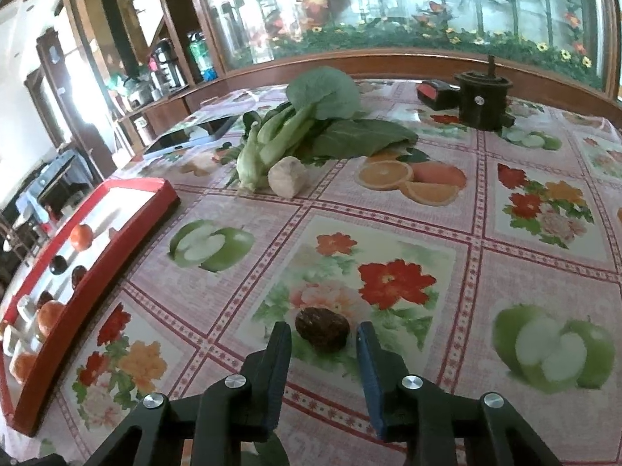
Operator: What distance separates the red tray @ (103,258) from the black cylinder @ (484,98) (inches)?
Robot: 15.5 inches.
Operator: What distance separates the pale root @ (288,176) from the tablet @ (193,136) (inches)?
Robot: 10.9 inches.
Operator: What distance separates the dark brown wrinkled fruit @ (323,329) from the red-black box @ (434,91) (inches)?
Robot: 12.7 inches.
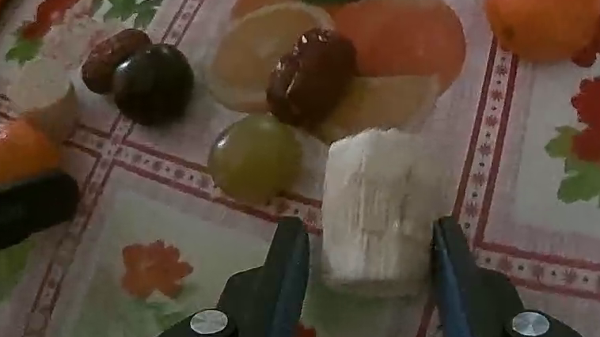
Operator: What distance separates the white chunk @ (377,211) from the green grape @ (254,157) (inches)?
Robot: 1.6 inches.
